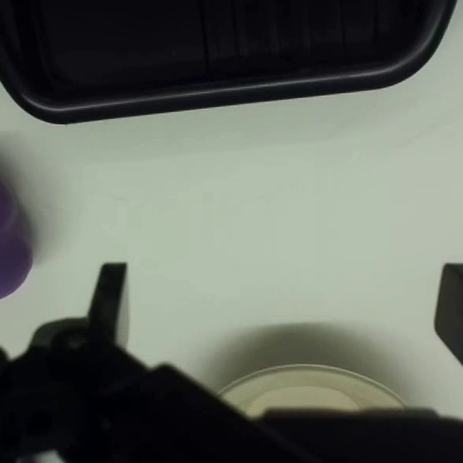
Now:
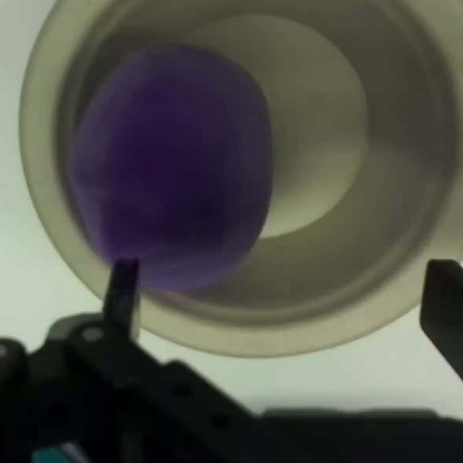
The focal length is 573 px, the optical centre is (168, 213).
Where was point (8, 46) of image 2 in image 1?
hidden
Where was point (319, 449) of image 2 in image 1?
on the gripper
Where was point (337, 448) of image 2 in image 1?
on the gripper
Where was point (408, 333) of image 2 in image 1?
out of view
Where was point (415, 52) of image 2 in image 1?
hidden
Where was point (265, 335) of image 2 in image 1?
out of view
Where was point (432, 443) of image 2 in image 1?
on the gripper
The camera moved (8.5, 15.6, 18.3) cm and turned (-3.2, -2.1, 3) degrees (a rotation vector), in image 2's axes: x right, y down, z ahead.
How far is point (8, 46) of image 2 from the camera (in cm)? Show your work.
Same point in image 1: hidden, so can't triangulate
Estimated depth: about 22.6 cm
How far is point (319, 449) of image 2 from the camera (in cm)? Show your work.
Same point in image 1: it moves with the camera, so can't triangulate
Estimated depth: about 8.8 cm
